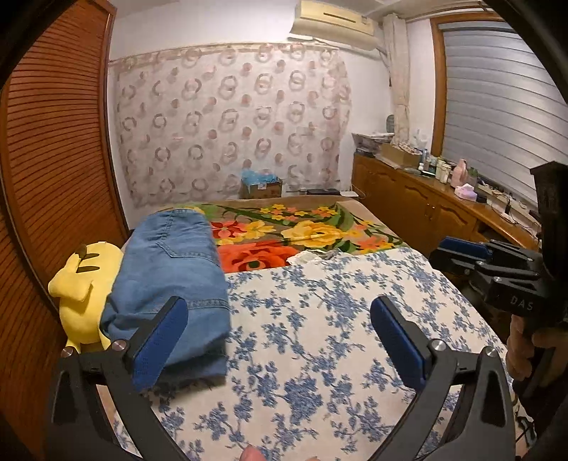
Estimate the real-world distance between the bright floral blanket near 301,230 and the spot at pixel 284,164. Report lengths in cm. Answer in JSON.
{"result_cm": 112}
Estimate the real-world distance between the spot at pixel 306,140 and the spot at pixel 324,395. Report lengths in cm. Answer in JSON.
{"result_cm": 207}
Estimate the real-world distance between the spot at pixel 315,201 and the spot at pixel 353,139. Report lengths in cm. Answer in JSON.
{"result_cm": 109}
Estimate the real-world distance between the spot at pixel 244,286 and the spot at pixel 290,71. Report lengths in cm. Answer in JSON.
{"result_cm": 200}
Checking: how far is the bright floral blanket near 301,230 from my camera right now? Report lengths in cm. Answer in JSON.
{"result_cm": 111}
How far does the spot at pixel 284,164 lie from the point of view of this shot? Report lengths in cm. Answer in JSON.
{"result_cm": 201}
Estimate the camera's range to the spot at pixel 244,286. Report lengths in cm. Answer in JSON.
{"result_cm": 40}
